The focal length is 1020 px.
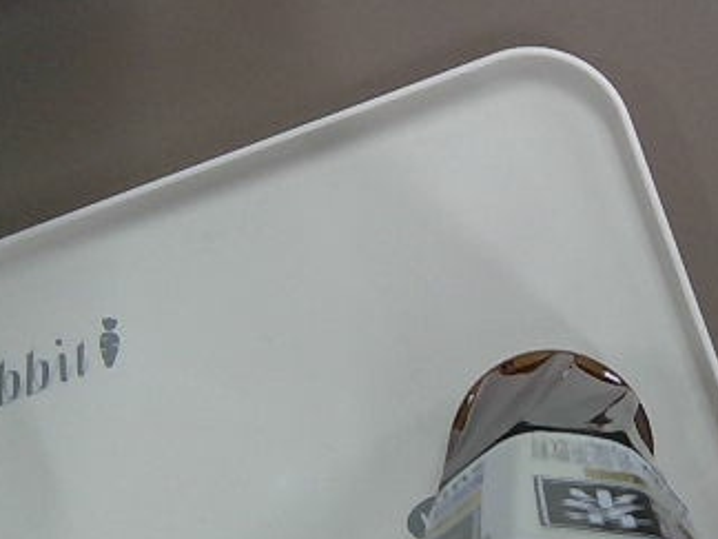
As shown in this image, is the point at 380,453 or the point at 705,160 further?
the point at 380,453

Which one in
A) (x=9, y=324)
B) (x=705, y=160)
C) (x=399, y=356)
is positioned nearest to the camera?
(x=705, y=160)

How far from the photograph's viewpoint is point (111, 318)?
1.216 ft

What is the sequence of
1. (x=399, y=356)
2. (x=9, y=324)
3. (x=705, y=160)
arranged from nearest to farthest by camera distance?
(x=705, y=160) < (x=399, y=356) < (x=9, y=324)

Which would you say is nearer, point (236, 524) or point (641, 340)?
point (641, 340)

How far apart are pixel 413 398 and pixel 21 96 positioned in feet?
0.56

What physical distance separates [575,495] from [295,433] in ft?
0.57

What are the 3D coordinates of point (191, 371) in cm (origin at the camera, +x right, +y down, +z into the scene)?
(-5.7, 3.5, 36.7)

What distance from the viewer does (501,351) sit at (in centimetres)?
34.7

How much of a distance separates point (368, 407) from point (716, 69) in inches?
6.47

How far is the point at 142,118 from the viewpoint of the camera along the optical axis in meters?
0.36

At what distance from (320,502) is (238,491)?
2.9 centimetres

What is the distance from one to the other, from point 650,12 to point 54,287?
22.6cm

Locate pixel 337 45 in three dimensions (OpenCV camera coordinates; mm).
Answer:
(-7, -76, 351)

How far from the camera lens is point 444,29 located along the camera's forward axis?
344 mm

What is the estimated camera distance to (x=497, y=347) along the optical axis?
1.139 ft

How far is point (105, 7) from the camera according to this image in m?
0.36

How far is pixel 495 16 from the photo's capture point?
34.1 cm

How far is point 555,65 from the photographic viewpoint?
0.34 metres

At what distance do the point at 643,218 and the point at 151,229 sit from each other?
0.17 meters

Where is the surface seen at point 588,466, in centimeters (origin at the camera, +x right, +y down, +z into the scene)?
(4.8, 4.2, 21.3)

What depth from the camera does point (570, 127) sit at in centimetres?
33.8
